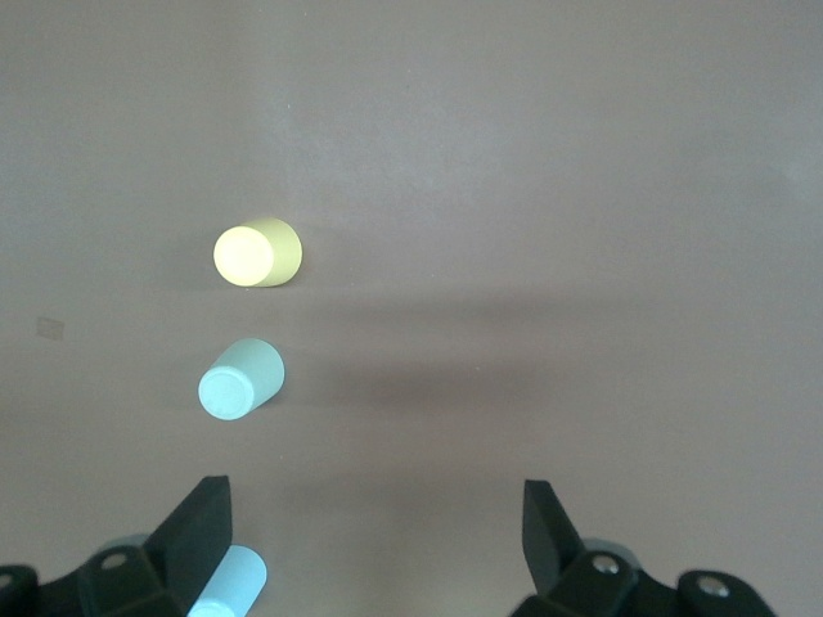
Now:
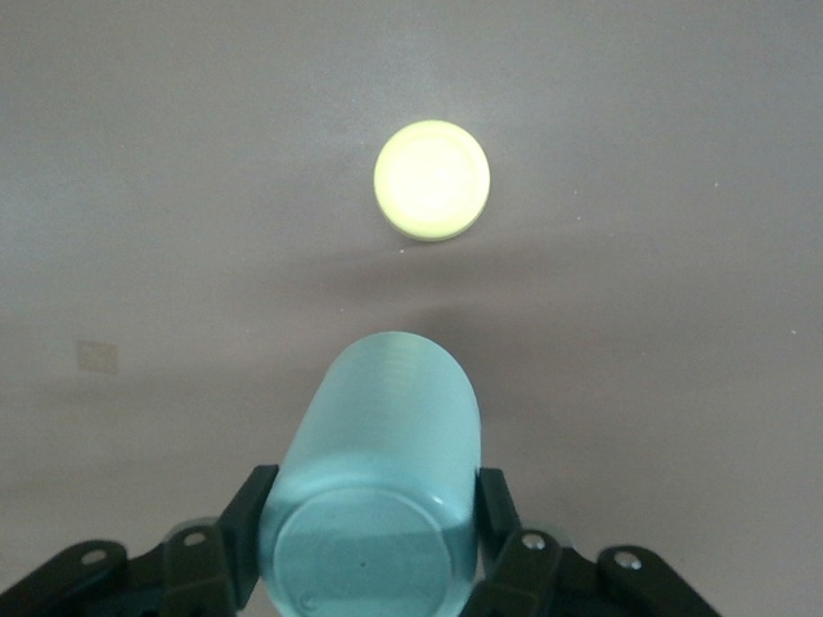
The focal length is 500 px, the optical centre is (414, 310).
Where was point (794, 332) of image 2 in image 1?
[477, 368]
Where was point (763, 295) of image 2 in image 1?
[459, 343]
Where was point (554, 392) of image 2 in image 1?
[333, 387]
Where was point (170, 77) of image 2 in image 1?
[122, 171]
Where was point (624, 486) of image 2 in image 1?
[374, 454]
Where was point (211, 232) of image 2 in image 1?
[134, 262]
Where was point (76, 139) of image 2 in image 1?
[60, 197]
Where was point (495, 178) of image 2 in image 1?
[305, 254]
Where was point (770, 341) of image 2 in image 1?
[463, 372]
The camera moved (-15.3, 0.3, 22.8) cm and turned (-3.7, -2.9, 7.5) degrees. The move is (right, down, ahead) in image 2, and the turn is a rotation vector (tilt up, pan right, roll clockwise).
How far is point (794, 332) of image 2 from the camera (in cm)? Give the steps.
Match in image 1: (477, 368)
Lens distortion: small
Without the rotation = (477, 368) rotated by (3.7, 2.9, -7.5) degrees = (507, 326)
Shift in x = 507 - 794 = -287 px
Pixels from centre = 507 - 414 = 93 px
Depth = (focal length * move right - pixels from centre * move ahead) / shift = (500 * (-15.3) - 93 * 22.8) / (-287) = (-7650 - 2120.4) / (-287) = -9770.4 / (-287) = 34.0 cm
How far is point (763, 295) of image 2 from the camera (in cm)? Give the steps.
Match in image 1: (459, 343)
Lens distortion: small
Without the rotation = (459, 343) rotated by (3.7, 2.9, -7.5) degrees = (486, 303)
Shift in x = 486 - 763 = -277 px
Pixels from centre = 486 - 414 = 72 px
Depth = (focal length * move right - pixels from centre * move ahead) / shift = (500 * (-15.3) - 72 * 22.8) / (-277) = (-7650 - 1641.6) / (-277) = -9291.6 / (-277) = 33.5 cm
